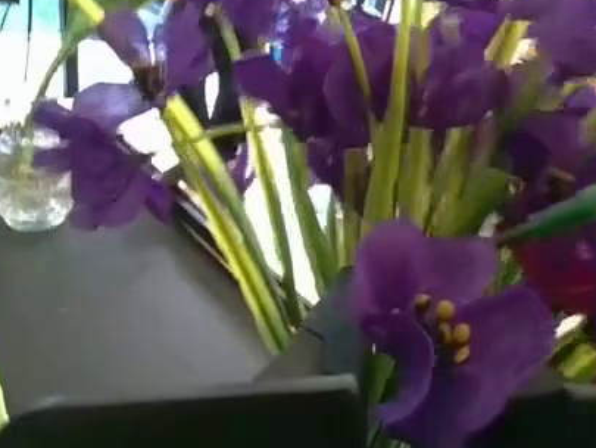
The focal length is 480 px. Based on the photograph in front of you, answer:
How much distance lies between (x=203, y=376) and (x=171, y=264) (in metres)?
0.141

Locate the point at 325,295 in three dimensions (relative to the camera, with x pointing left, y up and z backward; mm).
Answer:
(-5, -13, -88)

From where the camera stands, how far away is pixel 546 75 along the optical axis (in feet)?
0.258

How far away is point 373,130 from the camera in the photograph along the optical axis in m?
0.089

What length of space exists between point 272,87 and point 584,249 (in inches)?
2.49

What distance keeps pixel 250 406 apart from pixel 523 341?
39 millimetres

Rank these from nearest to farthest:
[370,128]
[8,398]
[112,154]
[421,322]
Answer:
[421,322] → [370,128] → [112,154] → [8,398]

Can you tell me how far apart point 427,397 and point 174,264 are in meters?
0.455

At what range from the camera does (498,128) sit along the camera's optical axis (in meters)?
0.081

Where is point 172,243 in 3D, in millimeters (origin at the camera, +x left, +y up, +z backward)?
(130, -21, -523)

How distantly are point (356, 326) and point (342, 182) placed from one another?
1.24 inches

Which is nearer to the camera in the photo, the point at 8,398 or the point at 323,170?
the point at 323,170

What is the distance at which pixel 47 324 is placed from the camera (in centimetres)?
40.5

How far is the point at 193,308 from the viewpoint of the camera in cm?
45.2

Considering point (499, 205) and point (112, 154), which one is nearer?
point (499, 205)

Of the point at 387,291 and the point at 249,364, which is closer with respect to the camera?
the point at 387,291

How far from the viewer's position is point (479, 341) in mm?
66

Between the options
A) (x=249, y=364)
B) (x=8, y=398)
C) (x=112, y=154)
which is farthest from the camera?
(x=249, y=364)

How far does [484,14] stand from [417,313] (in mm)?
56

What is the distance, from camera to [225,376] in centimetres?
39.6

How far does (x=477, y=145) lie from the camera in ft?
0.270

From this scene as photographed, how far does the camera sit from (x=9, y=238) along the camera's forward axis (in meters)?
0.479

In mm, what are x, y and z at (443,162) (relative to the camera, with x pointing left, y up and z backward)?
(-27, 11, -85)
